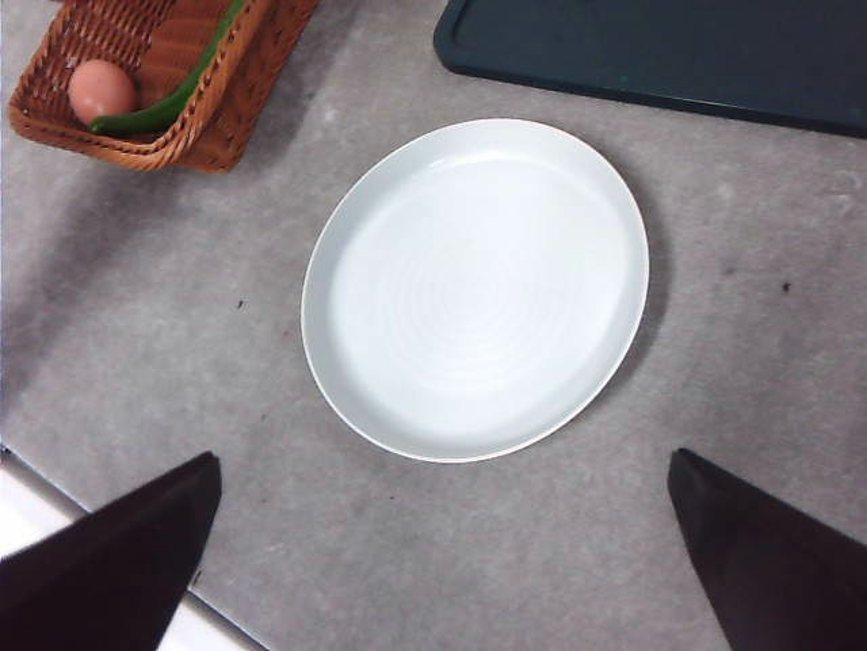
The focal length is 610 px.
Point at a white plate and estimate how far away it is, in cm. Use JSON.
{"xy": [474, 284], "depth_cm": 32.7}
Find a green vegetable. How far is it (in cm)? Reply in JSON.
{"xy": [170, 103], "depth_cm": 40.6}
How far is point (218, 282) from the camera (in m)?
0.40
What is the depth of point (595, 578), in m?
0.27
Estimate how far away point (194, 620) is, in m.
0.33
